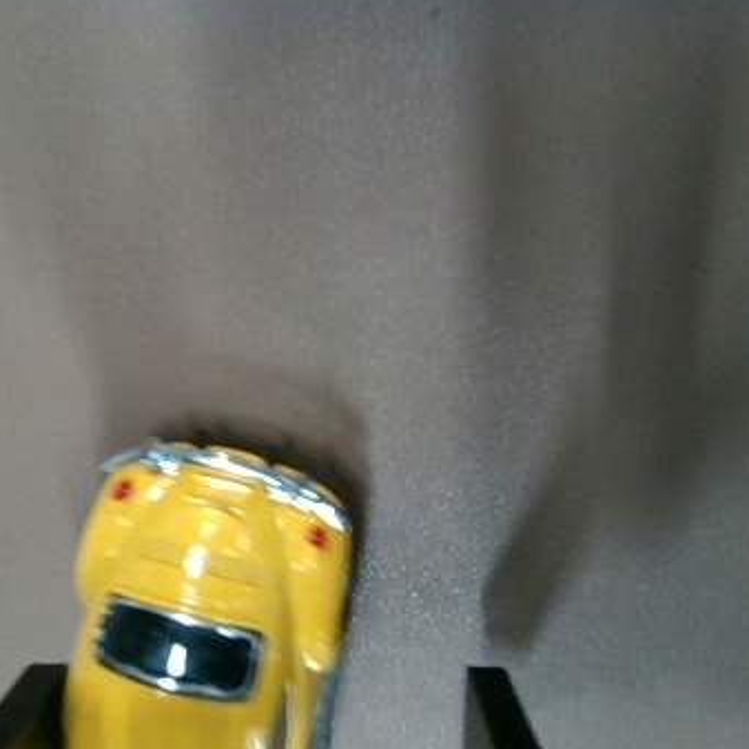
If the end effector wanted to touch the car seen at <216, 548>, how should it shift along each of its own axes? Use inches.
Left by 0.2 inches, up by 1.5 inches and back by 1.1 inches

